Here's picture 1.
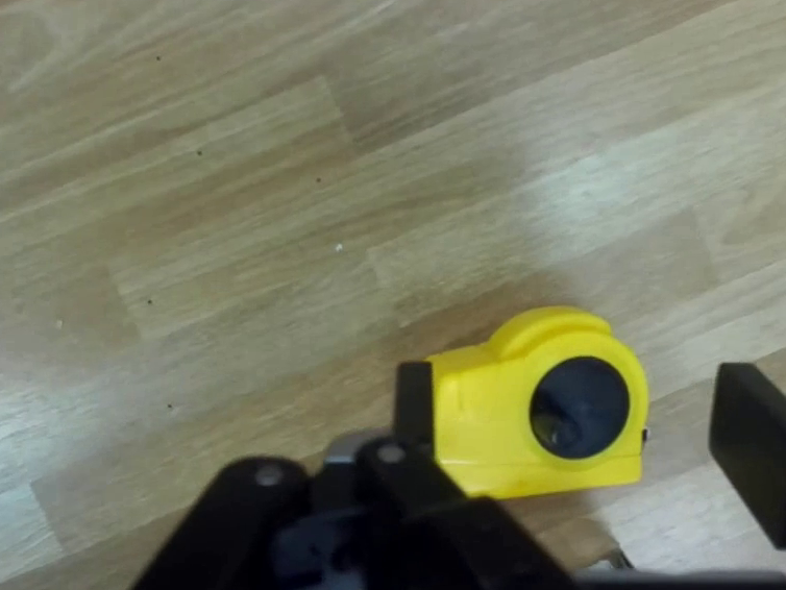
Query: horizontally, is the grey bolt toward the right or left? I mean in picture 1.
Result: left
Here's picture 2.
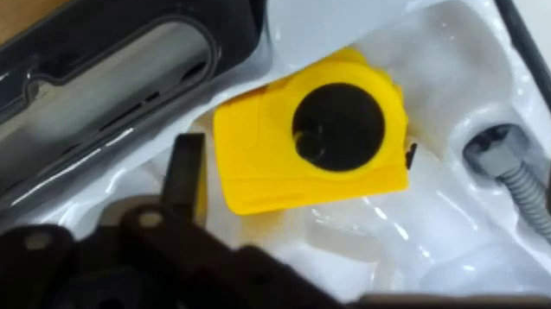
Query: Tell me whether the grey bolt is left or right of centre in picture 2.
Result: right
